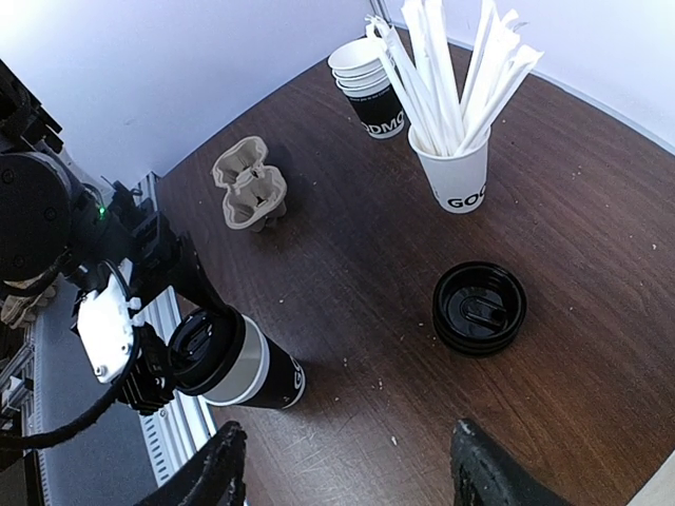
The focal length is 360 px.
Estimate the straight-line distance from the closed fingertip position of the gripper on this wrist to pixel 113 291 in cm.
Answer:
18.2

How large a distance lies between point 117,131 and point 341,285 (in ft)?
2.189

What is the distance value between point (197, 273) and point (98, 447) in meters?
0.460

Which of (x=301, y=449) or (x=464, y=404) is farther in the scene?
(x=301, y=449)

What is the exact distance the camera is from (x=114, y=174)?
2.464 ft

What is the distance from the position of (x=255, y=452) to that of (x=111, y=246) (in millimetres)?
282

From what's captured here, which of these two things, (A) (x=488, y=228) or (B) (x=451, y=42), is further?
(B) (x=451, y=42)

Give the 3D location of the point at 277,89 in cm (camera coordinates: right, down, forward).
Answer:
(-15.2, -37.9, 77.5)

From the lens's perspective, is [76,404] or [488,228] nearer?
[488,228]

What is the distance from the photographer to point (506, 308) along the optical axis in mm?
313

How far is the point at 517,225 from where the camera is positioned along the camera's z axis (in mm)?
386

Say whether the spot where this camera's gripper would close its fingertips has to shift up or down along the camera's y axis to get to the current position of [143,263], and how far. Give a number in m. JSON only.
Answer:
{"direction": "up", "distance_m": 0.046}

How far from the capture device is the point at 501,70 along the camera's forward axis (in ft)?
0.790

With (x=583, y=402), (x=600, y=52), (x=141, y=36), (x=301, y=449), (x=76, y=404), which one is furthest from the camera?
(x=141, y=36)

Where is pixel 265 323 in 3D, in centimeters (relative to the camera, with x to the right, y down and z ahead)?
(-9.8, 9.2, 44.3)

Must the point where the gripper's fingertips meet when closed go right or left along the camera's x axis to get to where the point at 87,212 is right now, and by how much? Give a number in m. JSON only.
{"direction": "left", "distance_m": 0.165}

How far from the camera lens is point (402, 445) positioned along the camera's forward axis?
309 millimetres

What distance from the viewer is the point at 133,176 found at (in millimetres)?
783

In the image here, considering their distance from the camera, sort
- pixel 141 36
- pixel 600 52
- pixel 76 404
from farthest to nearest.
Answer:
pixel 141 36, pixel 76 404, pixel 600 52

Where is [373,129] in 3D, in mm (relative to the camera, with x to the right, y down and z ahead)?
(48, -187, 530)

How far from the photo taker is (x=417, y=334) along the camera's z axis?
0.365m

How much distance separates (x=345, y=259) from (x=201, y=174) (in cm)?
41.8

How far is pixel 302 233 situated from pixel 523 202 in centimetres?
29.8

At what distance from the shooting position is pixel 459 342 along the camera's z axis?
11.63 inches

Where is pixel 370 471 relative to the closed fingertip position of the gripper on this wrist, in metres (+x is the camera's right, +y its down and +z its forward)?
(0.026, 0.162, 0.212)

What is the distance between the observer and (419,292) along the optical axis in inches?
15.33

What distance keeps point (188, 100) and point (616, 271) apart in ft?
2.868
